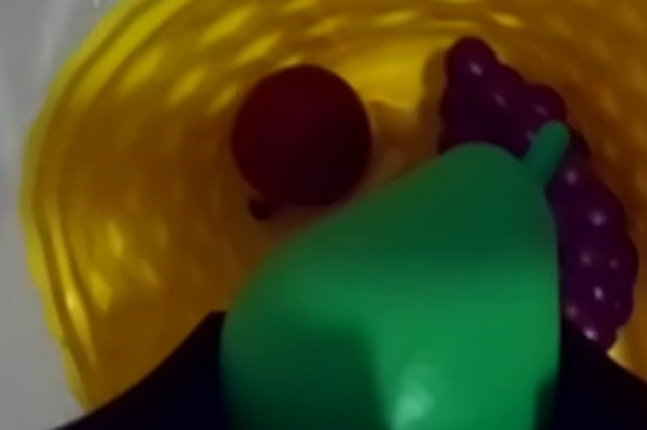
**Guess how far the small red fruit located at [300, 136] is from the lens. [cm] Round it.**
Somewhere near 21 cm.

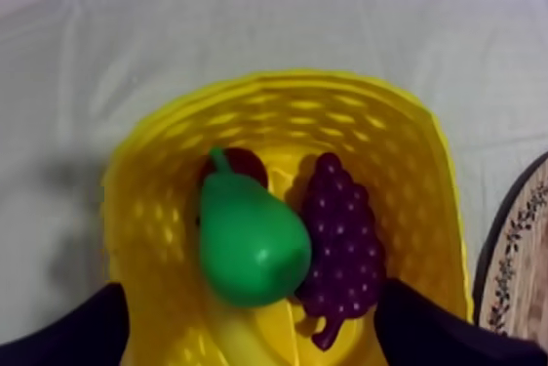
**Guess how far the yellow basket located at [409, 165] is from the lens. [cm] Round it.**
Somewhere near 21 cm.

